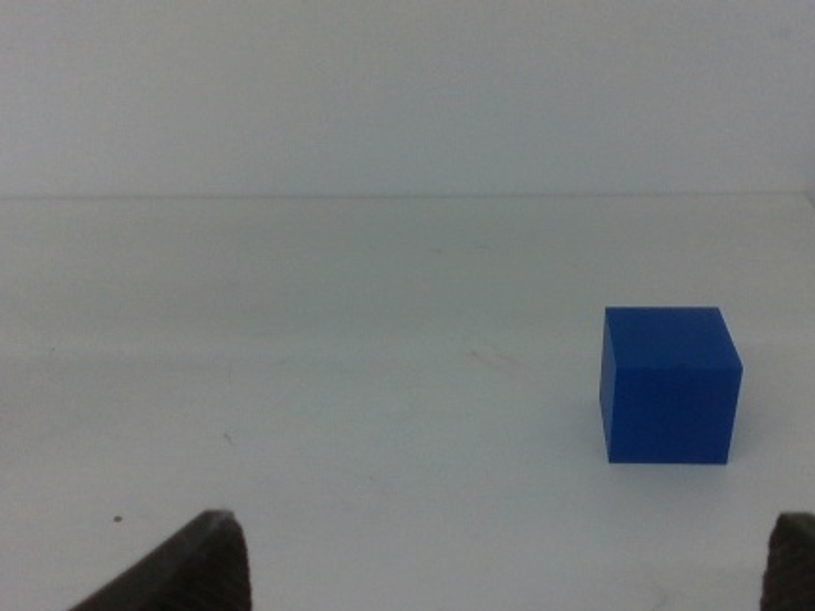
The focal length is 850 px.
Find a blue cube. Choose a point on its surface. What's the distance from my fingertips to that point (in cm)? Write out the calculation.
Where the fingertips would meet: at (511, 566), depth ≈ 11.9 cm
Blue cube: at (672, 362), depth ≈ 35.3 cm
Ahead = object depth - fingertip depth = 35.3 - 11.9 = 23.4 cm
Right of the fingertips ≈ 7.9 cm
Down from the fingertips ≈ -2.2 cm
Straight-line distance = √(ahead² + right² + down²) = √(23.4² + 7.9² + (-2.2)²) = 24.8 cm
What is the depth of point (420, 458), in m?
0.384
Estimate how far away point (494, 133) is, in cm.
61.0
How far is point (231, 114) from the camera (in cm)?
61.4
